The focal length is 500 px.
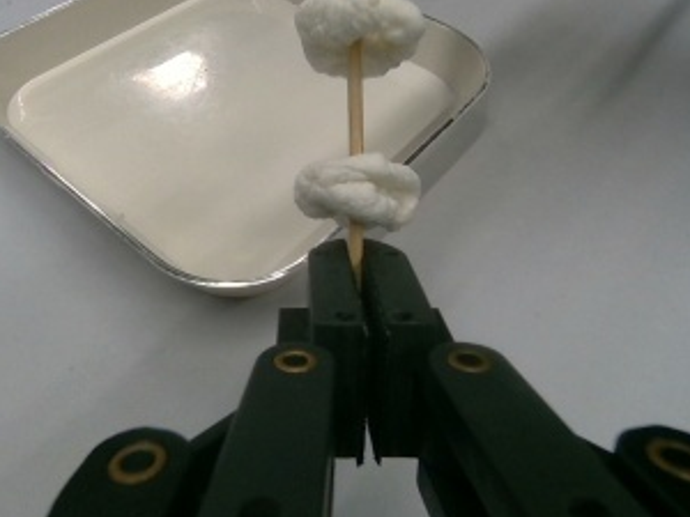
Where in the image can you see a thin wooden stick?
(355, 116)

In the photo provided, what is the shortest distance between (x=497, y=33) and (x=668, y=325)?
151 mm

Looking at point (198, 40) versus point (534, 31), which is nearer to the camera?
point (198, 40)

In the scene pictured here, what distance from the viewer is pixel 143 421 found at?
12.2 cm

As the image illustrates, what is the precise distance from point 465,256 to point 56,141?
14.8cm

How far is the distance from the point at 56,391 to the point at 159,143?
0.301 ft

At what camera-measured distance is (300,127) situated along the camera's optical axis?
0.185m

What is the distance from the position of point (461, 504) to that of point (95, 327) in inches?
4.33

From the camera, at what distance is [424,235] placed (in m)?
0.166

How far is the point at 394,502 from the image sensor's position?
4.72 inches

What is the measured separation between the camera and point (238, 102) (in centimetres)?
19.0

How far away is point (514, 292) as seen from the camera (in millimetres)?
157

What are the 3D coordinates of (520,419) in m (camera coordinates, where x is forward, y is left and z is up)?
(0.061, -0.020, -0.019)

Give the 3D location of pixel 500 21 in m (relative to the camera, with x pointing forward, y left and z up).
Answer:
(0.244, -0.074, 0.114)

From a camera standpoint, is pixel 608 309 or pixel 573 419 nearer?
pixel 573 419

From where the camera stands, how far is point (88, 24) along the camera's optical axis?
0.637ft

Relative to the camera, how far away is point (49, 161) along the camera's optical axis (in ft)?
0.537

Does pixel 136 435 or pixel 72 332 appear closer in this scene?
pixel 136 435
